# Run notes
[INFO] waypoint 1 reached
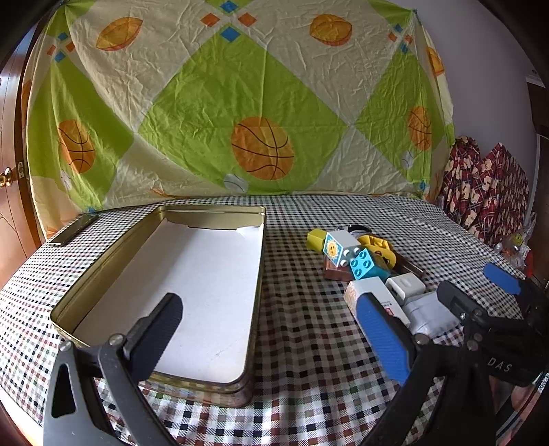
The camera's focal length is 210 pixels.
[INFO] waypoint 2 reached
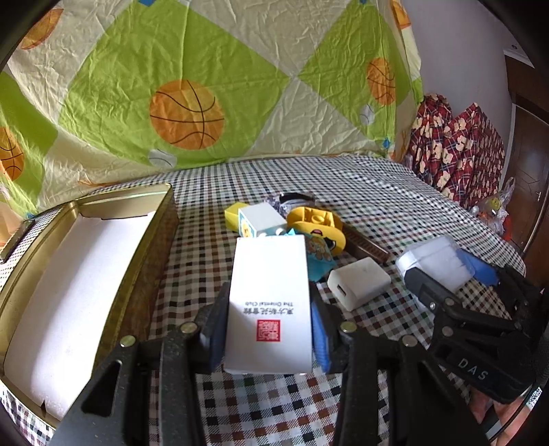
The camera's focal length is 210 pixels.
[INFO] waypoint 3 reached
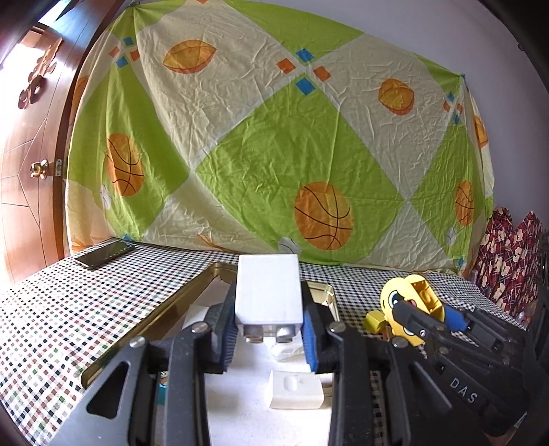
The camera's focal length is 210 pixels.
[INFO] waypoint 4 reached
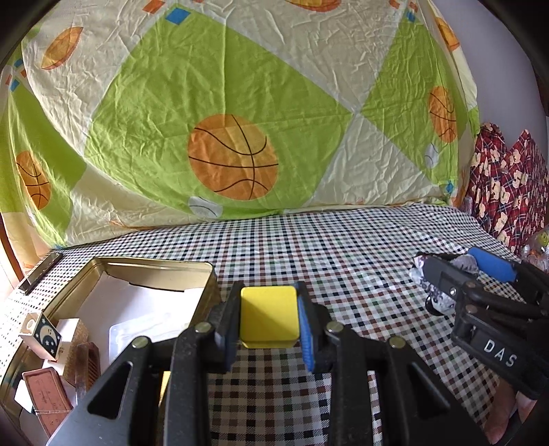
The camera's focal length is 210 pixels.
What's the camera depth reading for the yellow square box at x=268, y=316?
approx. 9.8 centimeters
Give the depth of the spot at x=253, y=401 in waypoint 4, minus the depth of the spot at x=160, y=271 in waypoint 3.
-24.8 centimeters
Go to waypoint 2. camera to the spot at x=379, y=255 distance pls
approx. 20.0 centimeters
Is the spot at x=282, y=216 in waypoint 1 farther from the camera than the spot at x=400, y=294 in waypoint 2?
yep
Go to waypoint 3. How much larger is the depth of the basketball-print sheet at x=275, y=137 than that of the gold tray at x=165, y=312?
approx. 21.5 centimeters
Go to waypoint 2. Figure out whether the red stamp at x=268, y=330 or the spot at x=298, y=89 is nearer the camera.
the red stamp at x=268, y=330
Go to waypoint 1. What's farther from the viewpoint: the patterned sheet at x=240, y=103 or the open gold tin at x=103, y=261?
the patterned sheet
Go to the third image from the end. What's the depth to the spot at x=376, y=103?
approx. 46.9 centimeters
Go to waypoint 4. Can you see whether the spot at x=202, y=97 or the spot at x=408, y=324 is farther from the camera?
the spot at x=202, y=97
